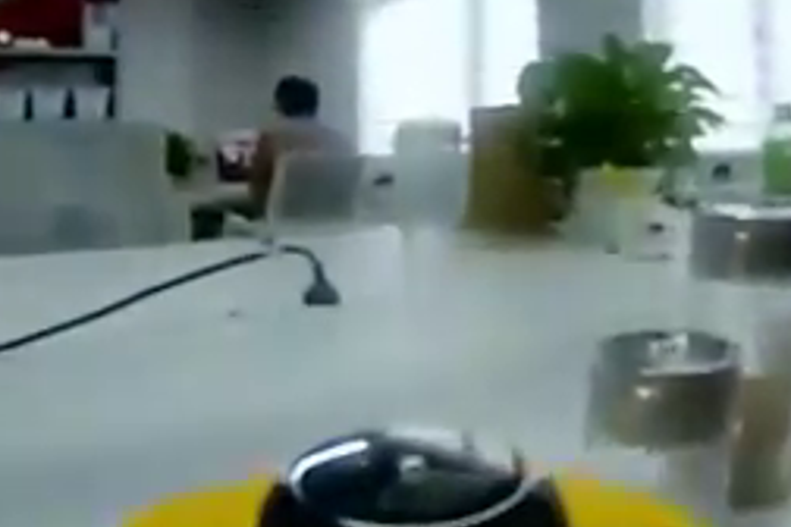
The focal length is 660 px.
| the potted plant at 626,111 - width | 11.5 in. |
